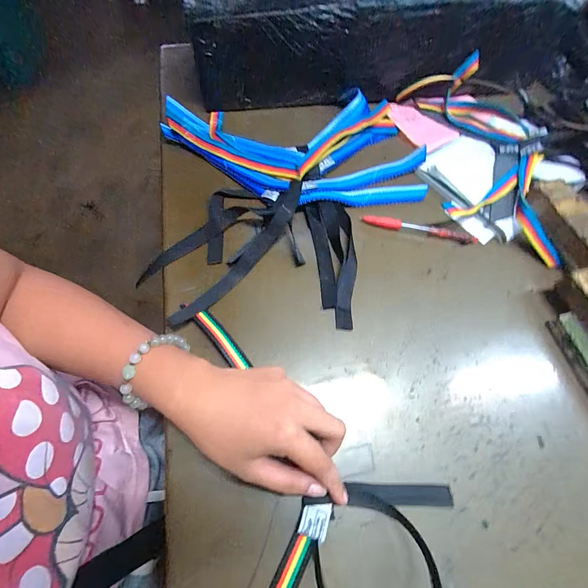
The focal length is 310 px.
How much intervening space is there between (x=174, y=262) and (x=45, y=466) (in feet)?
0.653

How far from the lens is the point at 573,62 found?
1.505 feet

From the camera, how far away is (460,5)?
1.239ft

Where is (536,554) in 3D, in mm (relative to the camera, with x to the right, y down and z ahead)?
(184, 198, 234)

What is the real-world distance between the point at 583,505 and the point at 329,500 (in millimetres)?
204

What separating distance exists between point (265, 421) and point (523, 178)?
409 mm

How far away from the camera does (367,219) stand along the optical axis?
0.367 metres

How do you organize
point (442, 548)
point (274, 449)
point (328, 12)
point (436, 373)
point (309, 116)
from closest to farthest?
point (274, 449), point (442, 548), point (436, 373), point (328, 12), point (309, 116)

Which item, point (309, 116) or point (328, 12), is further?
point (309, 116)

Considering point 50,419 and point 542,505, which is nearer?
point 50,419

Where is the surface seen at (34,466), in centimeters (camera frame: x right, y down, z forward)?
(-17.4, 11.6, 20.7)

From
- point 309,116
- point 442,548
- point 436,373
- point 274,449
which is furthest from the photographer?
point 309,116

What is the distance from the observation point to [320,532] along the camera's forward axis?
0.227 metres

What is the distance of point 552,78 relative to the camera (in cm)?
47.7

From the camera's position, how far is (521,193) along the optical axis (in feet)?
1.195

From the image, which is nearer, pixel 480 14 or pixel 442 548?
pixel 442 548

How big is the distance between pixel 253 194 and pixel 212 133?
0.116 meters

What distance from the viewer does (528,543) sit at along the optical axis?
0.237m

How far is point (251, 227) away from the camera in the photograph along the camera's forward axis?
0.355m

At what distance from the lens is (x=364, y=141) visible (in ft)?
1.422

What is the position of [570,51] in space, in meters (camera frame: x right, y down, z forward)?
(0.400, -0.351, 0.447)

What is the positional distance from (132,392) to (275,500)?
14.0 cm

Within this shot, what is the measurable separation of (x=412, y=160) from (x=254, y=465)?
1.297ft
